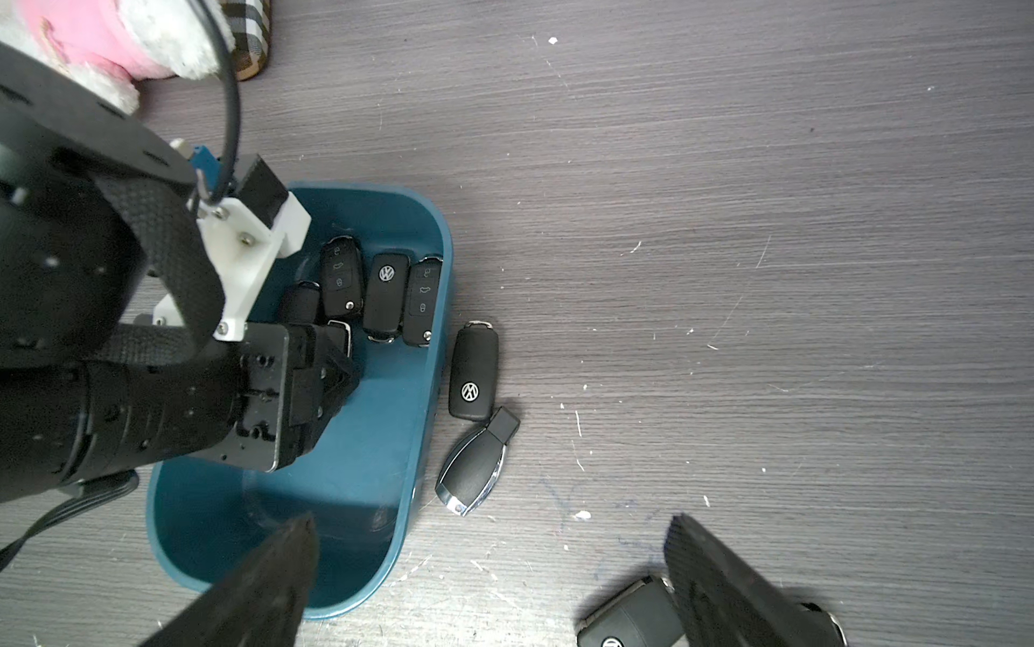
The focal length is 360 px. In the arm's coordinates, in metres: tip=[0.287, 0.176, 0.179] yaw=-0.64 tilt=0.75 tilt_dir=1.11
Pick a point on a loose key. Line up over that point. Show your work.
Loose key: at (632, 622)
Where the gripper would land: (543, 471)
Error right in the picture ~ 0.052 m
Error up in the picture ~ -0.078 m
Picture right, in the arm's axes = (cos(yaw), sin(yaw)) = (cos(-0.64), sin(-0.64)) = (0.802, -0.597)
Picture up, in the arm's axes = (-sin(yaw), cos(yaw)) = (0.597, 0.802)
Move = error right * picture right + error up * picture up = 0.052 * (0.802, -0.597) + (-0.078) * (0.597, 0.802) = (-0.005, -0.094) m
New position = tip + move = (0.287, 0.176) + (-0.005, -0.094) = (0.282, 0.082) m
Length of the move = sqrt((-0.005)**2 + (-0.094)**2) = 0.094 m
Lined up to begin with (within 0.02 m)? 0.094 >= 0.02, so no
